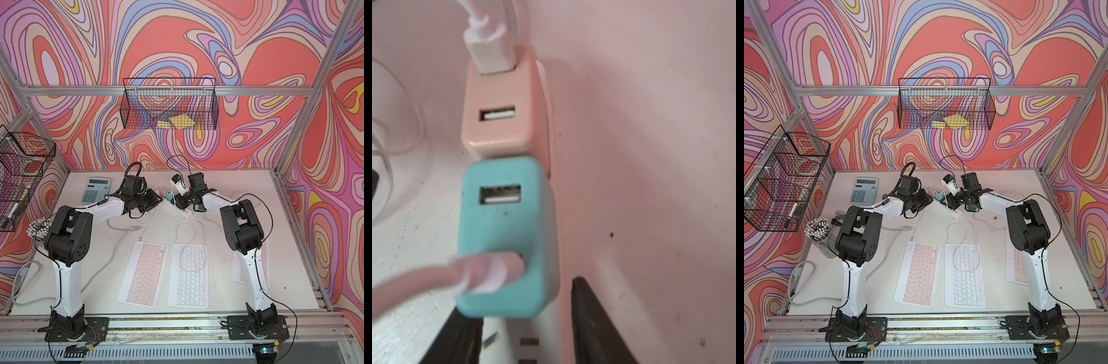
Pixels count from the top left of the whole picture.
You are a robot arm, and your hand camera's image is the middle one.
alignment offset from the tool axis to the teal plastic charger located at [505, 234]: Left: 0.8 centimetres, up: 3.2 centimetres.
